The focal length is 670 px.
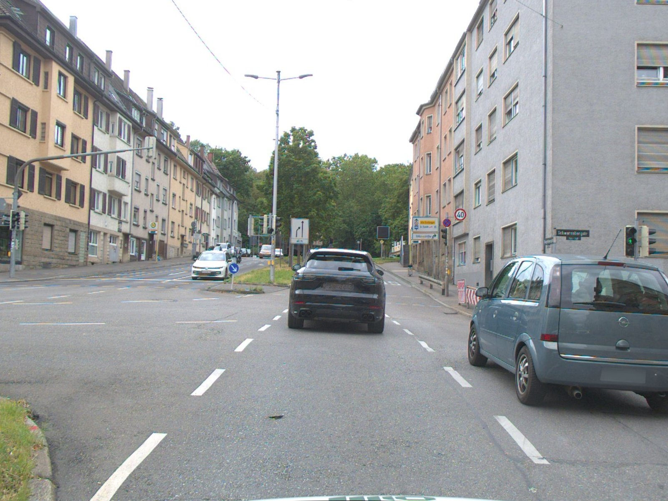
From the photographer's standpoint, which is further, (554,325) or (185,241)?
(185,241)

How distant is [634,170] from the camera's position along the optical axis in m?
22.0

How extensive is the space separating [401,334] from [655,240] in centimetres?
1267

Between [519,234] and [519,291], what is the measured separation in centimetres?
1877

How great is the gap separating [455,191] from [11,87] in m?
25.3

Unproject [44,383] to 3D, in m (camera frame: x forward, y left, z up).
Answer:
(7.30, 3.10, -1.35)

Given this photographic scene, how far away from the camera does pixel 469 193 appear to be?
119 feet

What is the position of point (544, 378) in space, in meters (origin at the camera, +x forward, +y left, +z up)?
(6.70, -2.10, -1.22)

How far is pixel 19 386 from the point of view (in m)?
7.04

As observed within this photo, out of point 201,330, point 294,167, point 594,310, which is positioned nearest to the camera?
point 594,310

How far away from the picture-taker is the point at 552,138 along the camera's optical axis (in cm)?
2239

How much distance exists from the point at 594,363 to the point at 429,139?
4552cm

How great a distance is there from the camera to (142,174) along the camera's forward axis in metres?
61.4

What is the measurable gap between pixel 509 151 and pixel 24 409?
25080mm

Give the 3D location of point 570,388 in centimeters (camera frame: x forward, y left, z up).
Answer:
(669, -235, -132)

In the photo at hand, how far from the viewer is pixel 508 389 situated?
7853mm

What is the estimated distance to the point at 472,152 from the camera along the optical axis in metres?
35.7

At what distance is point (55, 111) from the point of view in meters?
41.3

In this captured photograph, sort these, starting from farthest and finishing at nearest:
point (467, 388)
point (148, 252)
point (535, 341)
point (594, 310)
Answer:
point (148, 252), point (467, 388), point (535, 341), point (594, 310)

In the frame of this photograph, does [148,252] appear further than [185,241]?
No

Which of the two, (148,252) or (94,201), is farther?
(148,252)

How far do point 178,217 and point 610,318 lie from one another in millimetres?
72234

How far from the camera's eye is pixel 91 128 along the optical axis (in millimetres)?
48681
